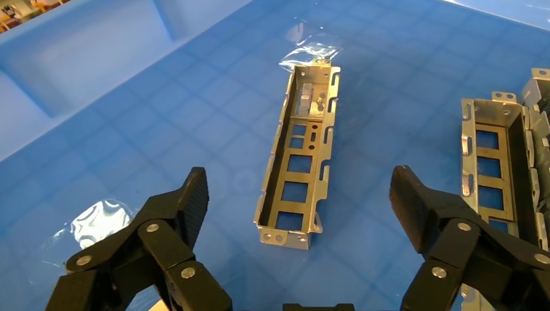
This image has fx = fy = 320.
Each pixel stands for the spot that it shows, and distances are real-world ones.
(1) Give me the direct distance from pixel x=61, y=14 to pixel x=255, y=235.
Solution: 21.3 centimetres
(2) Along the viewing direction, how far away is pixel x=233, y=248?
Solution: 18.4 centimetres
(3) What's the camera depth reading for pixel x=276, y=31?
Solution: 31.1 centimetres
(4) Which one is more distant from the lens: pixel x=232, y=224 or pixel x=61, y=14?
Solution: Pixel x=61, y=14
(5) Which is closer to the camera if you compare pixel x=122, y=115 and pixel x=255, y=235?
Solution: Pixel x=255, y=235
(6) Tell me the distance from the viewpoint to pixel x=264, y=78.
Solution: 27.2 centimetres
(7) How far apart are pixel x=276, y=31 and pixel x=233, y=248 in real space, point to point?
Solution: 21.8 centimetres
